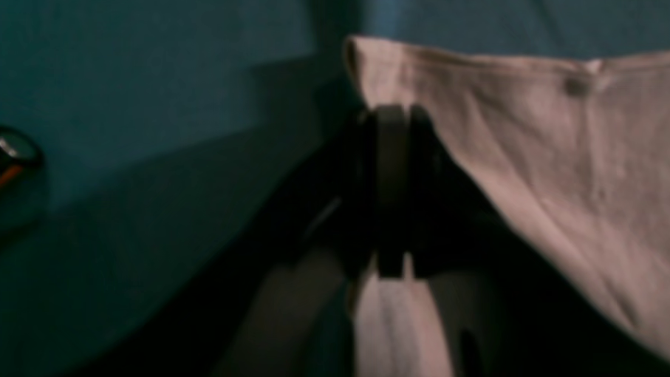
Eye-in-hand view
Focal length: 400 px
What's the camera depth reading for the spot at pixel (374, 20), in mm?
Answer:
Approximately 103 millimetres.
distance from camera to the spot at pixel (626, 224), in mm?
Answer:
Approximately 107 millimetres.
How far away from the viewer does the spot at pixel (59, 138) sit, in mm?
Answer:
Approximately 111 millimetres.
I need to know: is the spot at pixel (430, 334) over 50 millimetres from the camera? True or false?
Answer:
True.
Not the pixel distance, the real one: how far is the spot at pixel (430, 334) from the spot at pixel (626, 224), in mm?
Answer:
Approximately 66 millimetres.
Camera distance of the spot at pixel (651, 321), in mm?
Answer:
Approximately 110 millimetres.
